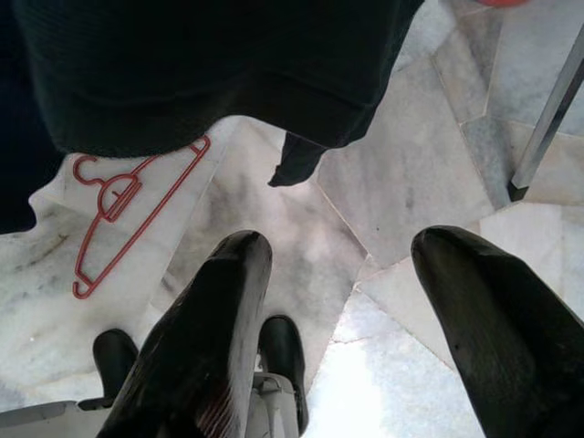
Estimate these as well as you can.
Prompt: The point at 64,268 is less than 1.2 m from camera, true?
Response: yes

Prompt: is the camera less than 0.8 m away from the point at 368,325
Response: yes

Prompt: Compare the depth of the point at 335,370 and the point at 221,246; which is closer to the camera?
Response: point at 221,246

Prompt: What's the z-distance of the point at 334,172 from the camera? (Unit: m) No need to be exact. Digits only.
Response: 0.67

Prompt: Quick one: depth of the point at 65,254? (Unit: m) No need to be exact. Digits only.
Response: 0.66

